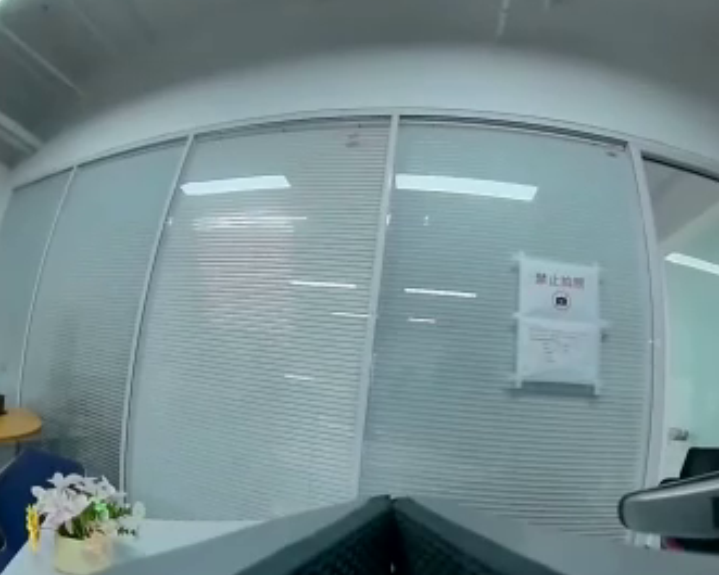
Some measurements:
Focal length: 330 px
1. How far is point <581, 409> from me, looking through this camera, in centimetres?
Depth: 98.9 cm.
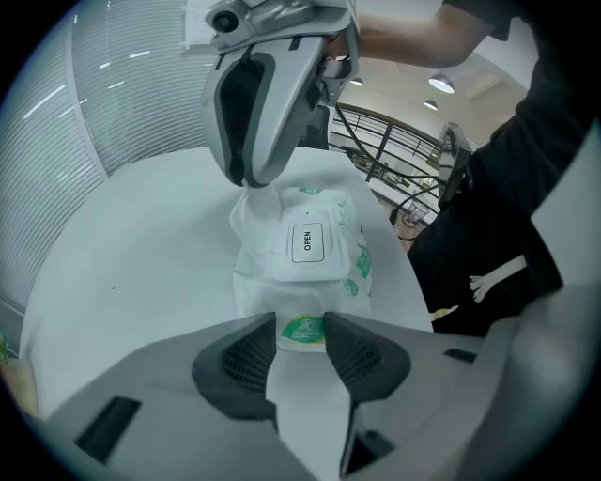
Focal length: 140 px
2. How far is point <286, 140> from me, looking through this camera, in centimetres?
Depth: 7.4 cm.
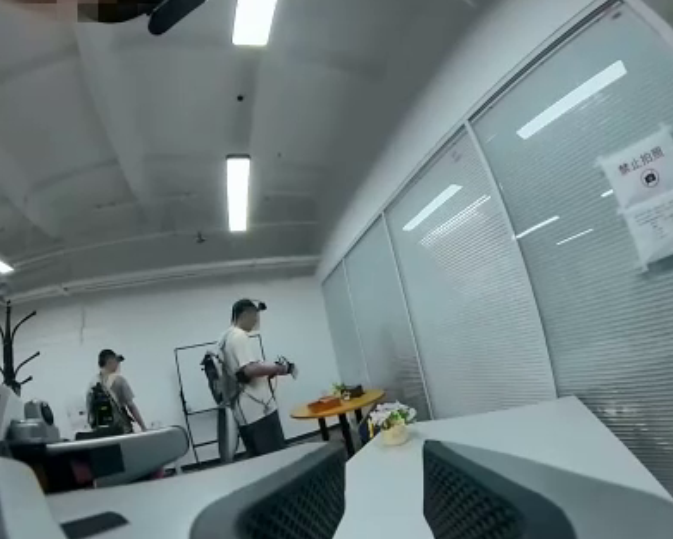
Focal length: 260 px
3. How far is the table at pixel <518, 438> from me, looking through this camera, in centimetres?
Depth: 66.0 cm.
